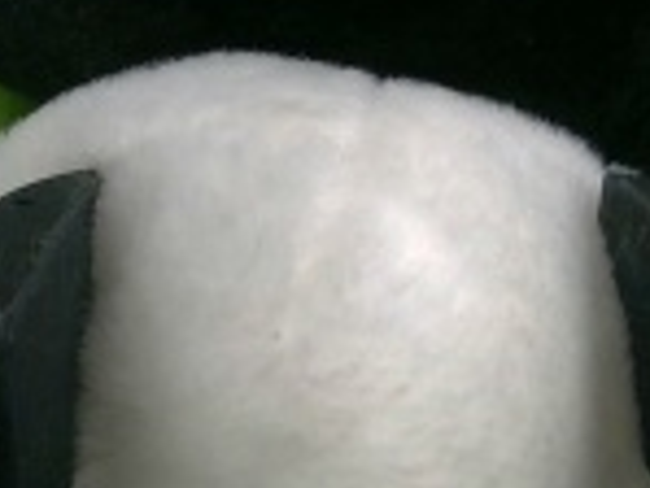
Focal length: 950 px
- camera depth of the spot at column 172, row 167: 0.098 m
- more distant: the spot at column 172, row 28 or the spot at column 189, row 420: the spot at column 172, row 28
- the spot at column 503, row 311 depth from viewpoint: 0.093 m
- the spot at column 207, row 350 range from camera: 0.090 m
